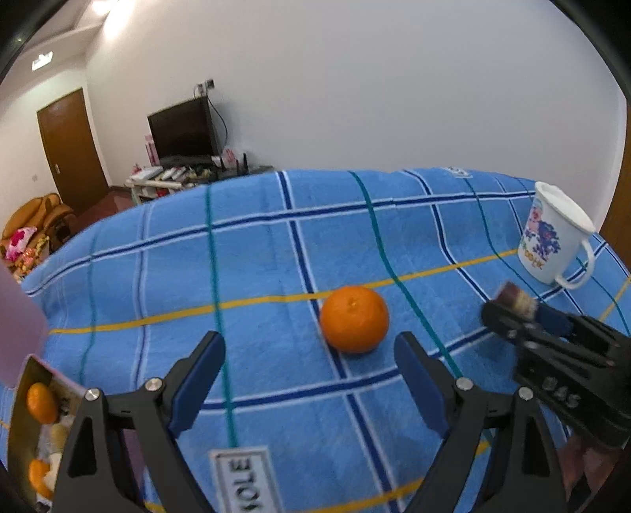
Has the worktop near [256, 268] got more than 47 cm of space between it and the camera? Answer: No
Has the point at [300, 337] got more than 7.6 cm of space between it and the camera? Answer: Yes
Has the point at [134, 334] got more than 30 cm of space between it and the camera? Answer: No
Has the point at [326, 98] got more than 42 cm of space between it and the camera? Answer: Yes
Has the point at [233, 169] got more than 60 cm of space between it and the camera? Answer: Yes
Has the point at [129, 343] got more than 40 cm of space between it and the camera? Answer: No
